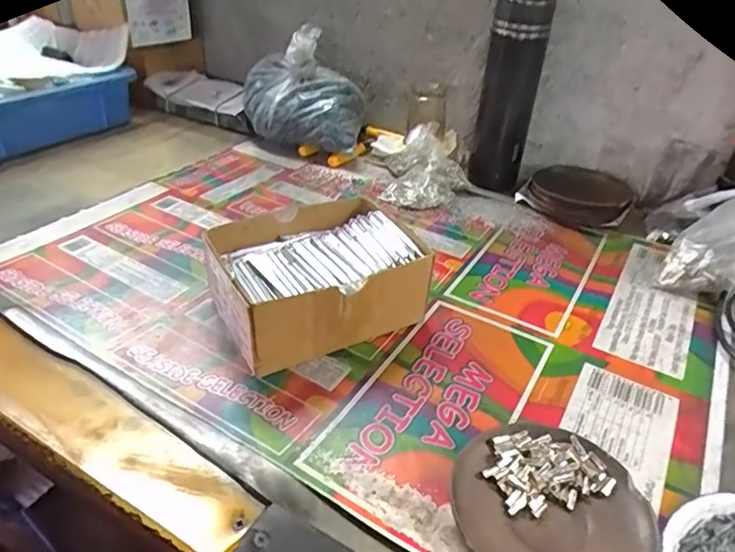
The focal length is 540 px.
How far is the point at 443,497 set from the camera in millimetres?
335

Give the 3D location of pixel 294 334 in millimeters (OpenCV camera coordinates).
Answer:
(-53, 43, 394)

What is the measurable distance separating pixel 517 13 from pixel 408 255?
331 mm

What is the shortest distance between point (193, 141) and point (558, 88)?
1.583 ft

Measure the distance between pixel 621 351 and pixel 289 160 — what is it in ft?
1.565

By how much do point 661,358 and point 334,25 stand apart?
0.589 m

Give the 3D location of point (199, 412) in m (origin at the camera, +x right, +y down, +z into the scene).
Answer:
(-0.116, 0.095, 0.373)

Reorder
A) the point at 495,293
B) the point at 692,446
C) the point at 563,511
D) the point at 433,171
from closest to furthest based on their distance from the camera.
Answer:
the point at 563,511, the point at 692,446, the point at 495,293, the point at 433,171

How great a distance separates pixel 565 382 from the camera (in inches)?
16.54

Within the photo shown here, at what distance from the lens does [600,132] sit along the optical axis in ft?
2.185

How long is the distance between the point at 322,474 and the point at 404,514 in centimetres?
5.6

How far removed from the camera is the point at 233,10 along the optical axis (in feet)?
2.718

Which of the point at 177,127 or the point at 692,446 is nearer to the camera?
the point at 692,446

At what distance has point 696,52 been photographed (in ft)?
1.890

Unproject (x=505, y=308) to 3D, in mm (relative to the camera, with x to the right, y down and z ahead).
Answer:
(126, 30, 495)

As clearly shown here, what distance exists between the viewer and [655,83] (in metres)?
0.606

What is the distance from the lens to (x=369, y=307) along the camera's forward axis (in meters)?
0.418

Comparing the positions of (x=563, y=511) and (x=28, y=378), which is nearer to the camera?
(x=563, y=511)

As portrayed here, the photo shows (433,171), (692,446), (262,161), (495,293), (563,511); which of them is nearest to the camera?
(563,511)

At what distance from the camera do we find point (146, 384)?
39.1 cm

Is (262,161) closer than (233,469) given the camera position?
No

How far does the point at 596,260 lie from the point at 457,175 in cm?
19.7

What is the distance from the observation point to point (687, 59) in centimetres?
58.2
